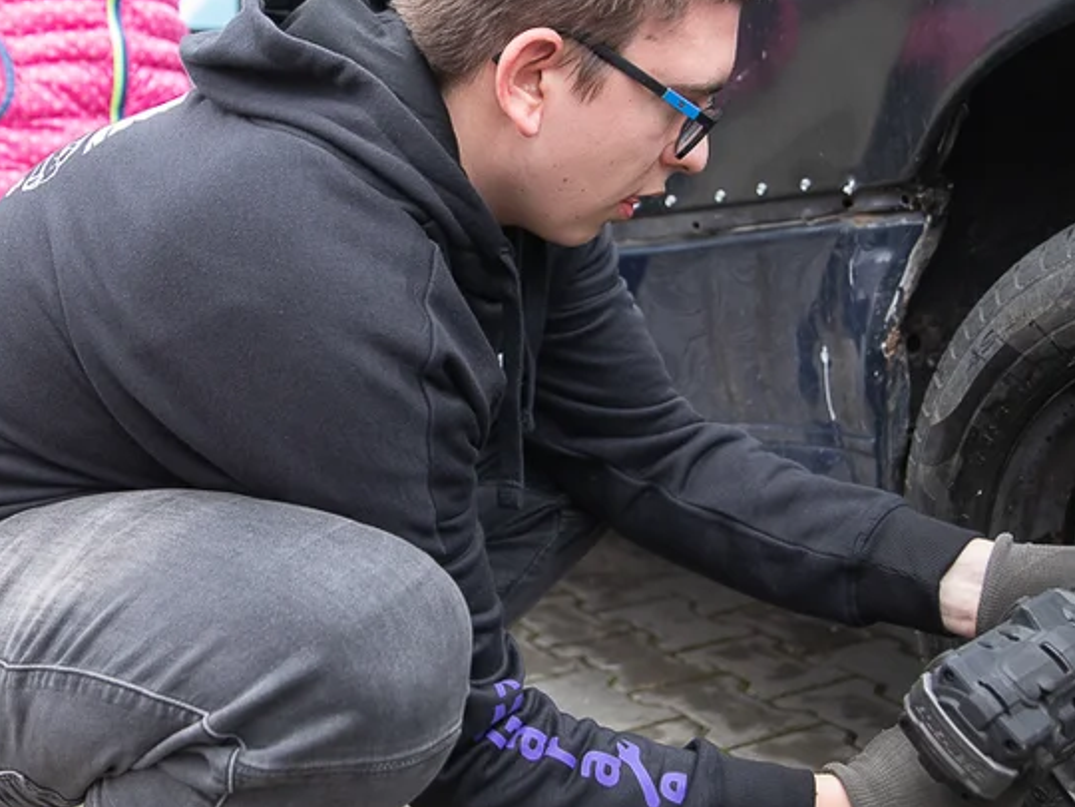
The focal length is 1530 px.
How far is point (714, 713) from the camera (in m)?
2.510
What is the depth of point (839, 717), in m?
2.475
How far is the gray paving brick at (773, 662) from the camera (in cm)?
269.7
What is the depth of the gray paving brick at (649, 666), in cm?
276.6
